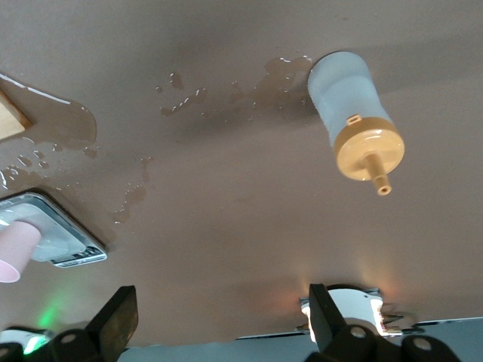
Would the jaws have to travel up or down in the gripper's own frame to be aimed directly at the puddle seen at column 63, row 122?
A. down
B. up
B. up
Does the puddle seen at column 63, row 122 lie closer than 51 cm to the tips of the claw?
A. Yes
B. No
A. Yes
